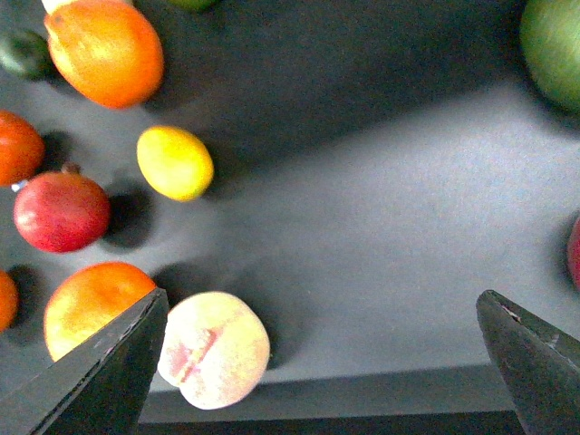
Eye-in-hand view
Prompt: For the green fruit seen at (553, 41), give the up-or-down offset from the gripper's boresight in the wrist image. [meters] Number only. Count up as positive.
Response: 0.057

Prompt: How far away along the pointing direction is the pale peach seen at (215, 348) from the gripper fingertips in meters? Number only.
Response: 0.092

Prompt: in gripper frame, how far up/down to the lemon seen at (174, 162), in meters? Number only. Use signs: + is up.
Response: -0.037

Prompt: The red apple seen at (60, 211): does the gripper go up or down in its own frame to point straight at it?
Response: down

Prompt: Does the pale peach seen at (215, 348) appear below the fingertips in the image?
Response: yes

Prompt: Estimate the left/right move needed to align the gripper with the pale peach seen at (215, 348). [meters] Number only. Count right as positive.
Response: -0.059

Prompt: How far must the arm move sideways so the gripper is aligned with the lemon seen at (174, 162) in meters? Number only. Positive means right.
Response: -0.104

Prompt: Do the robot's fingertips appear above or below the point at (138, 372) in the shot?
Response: above

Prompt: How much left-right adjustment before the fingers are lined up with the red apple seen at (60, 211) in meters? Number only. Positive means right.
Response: -0.218

